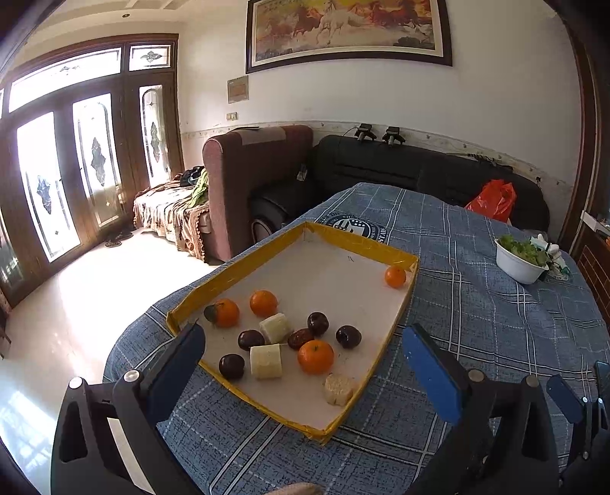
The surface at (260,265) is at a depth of 15 inches.
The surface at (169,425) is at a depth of 6 inches.
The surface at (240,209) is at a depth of 58 inches.
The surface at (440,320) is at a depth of 11 inches.
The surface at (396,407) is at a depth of 8 inches.
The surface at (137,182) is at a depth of 91 inches.
